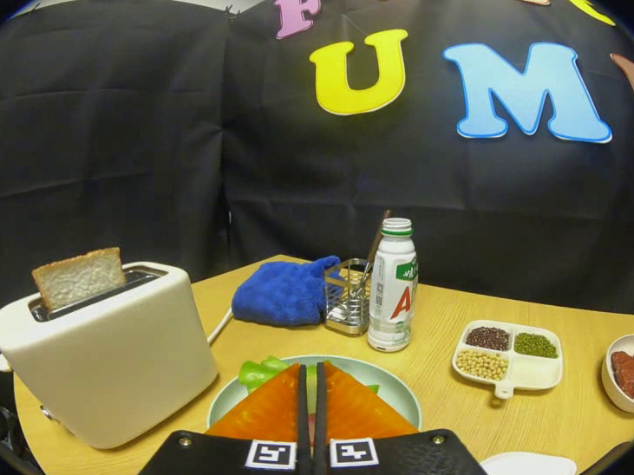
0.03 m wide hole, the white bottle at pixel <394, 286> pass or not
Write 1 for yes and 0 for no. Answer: 0
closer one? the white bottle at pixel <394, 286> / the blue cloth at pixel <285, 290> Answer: The white bottle is closest.
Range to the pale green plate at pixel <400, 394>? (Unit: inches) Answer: Its depth is about 9.8 in.
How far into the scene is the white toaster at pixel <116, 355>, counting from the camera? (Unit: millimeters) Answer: Depth: 183 mm.
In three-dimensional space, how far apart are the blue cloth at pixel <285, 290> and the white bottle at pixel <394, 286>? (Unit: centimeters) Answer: approx 19.8 cm
